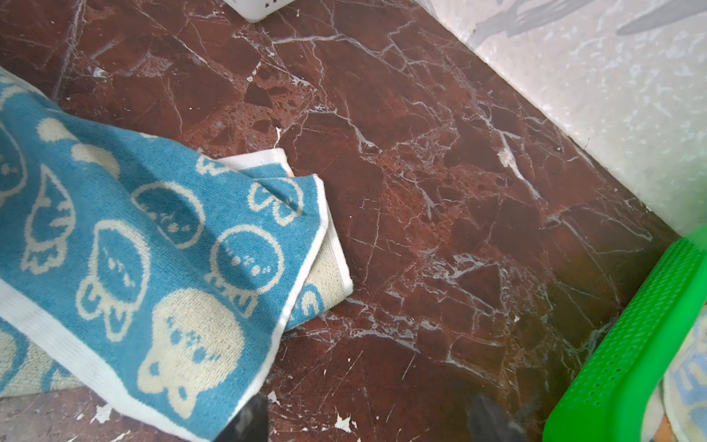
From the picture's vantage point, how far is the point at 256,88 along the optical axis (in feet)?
0.990

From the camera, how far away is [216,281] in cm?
21.1

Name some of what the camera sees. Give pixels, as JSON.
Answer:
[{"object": "green basket", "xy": [624, 359]}]

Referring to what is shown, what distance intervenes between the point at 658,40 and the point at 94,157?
511 mm

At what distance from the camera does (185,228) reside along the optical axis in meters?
0.223

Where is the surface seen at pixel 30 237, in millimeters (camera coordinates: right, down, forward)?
(-201, 10, 198)

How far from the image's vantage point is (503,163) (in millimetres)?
330

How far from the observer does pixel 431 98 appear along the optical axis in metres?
0.348

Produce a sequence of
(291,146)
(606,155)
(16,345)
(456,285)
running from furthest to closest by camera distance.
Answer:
(606,155) > (291,146) > (456,285) > (16,345)

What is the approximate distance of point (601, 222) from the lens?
324mm

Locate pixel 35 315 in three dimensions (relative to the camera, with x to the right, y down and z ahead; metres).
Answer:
(-0.186, 0.052, 0.184)

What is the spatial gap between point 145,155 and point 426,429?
278mm

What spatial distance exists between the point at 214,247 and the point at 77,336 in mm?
87

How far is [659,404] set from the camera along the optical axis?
22.3cm

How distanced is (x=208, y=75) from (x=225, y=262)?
0.582 ft

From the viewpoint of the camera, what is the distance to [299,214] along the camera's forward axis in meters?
0.244

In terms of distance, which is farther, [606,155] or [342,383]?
[606,155]

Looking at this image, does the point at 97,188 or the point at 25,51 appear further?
the point at 25,51
